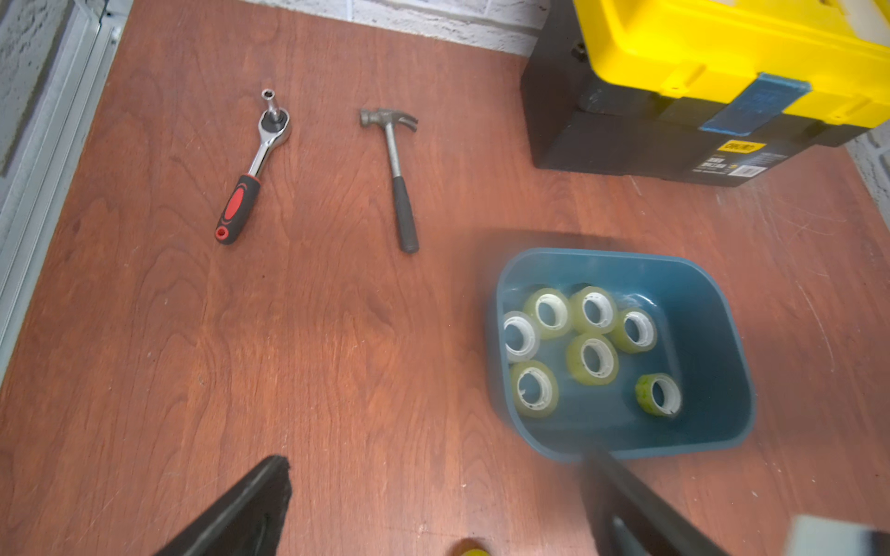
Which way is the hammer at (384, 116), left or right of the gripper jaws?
left
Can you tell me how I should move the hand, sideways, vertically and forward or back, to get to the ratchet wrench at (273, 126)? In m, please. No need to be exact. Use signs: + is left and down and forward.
+0.17, -0.08, +0.30
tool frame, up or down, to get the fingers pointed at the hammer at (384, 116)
up
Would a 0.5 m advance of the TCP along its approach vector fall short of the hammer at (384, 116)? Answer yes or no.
No.
